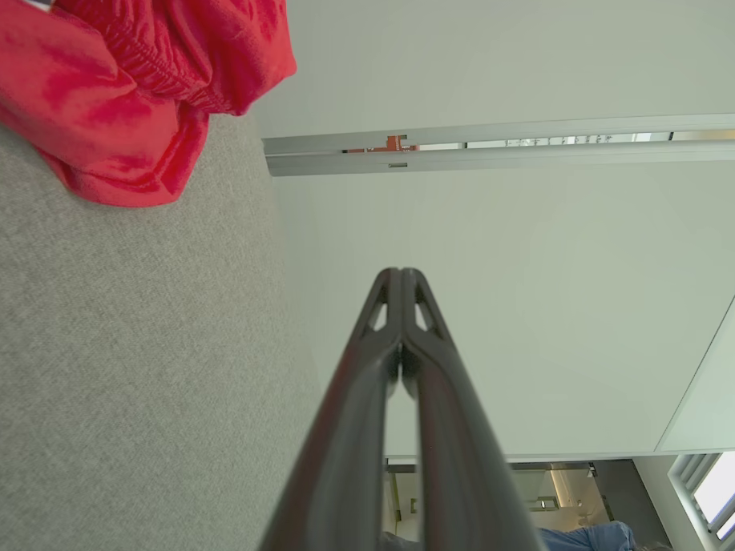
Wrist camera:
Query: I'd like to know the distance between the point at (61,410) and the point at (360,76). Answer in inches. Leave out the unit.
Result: 24.7
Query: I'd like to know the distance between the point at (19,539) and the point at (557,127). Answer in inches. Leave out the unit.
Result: 30.0
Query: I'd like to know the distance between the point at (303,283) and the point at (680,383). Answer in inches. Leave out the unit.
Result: 37.8
